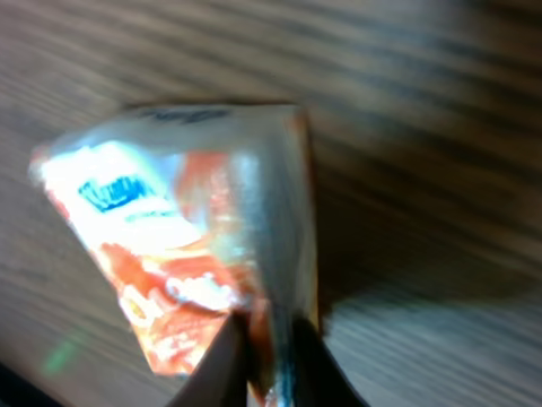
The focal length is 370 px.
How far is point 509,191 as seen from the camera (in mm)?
62

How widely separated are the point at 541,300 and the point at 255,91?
0.070 metres

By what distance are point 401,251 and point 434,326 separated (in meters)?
0.022

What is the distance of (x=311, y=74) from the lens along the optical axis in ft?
0.220

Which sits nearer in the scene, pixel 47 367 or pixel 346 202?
pixel 346 202

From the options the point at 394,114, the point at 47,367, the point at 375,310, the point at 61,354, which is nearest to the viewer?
the point at 394,114

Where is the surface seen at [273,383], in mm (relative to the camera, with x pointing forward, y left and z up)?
(83, -1, -41)

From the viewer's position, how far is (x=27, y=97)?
109mm

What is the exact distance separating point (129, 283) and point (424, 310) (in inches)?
3.01

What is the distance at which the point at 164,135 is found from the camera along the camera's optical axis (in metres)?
0.079

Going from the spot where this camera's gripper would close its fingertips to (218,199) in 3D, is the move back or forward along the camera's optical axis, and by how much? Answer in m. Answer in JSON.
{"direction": "back", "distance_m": 0.020}

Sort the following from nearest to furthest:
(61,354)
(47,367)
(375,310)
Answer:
(375,310) → (61,354) → (47,367)

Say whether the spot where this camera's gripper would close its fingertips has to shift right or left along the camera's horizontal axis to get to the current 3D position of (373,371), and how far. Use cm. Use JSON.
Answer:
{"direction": "right", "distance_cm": 2.7}

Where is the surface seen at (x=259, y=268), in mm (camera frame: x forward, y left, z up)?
(79, 3, -14)

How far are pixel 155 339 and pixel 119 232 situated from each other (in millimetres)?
36

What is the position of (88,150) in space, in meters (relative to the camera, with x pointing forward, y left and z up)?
(0.085, 0.042, 0.012)

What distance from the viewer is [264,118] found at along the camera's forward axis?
7.4 centimetres

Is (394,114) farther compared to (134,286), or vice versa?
(134,286)

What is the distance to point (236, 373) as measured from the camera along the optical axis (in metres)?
0.067

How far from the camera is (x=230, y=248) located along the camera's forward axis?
0.079 m

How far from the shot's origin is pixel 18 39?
9.8cm

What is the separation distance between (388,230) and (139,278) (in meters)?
0.066

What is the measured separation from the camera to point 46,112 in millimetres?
109

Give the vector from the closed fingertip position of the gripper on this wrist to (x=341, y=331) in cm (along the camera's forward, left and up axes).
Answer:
(0.6, -1.8, -0.1)

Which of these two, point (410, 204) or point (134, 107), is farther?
point (134, 107)

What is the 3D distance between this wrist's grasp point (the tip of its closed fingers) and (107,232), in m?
0.052

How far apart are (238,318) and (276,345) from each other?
0.011 meters
